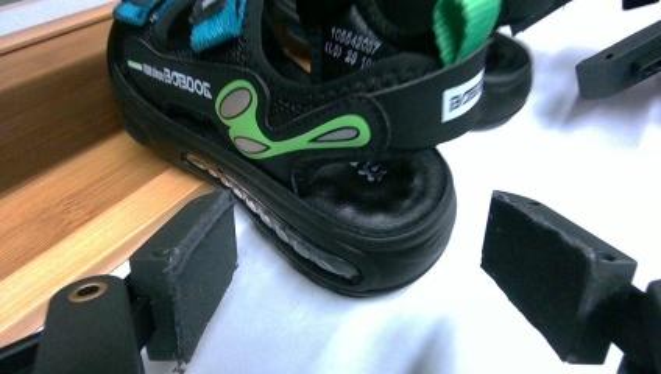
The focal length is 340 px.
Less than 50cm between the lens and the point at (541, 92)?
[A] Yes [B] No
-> A
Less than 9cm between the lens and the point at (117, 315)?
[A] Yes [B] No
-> A
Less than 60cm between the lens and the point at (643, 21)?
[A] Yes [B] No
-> A
